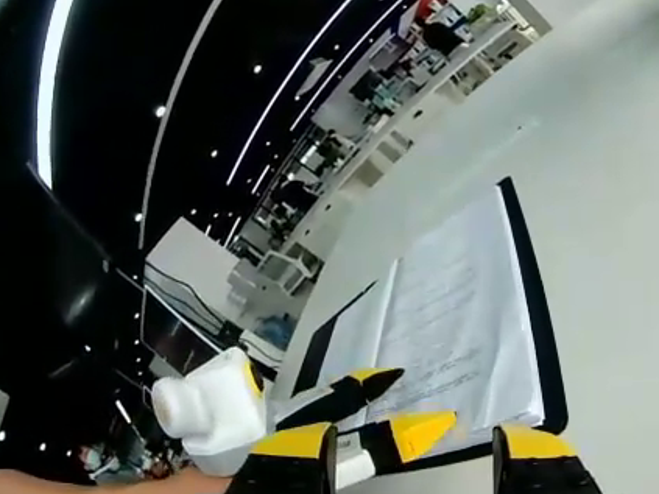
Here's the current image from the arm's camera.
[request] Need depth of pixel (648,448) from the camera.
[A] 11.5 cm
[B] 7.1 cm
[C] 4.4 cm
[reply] [B]
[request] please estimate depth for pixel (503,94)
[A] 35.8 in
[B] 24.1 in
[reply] [B]
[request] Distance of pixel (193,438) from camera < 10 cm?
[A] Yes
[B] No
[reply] [B]
